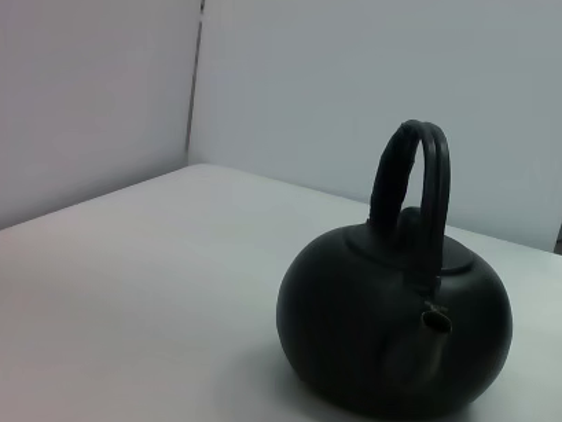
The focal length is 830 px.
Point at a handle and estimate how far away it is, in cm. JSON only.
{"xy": [396, 161], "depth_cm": 42.6}
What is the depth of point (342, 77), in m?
0.82
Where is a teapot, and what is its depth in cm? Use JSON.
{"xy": [393, 318], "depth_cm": 39.6}
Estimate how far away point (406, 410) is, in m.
0.42
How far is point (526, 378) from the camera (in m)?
0.53
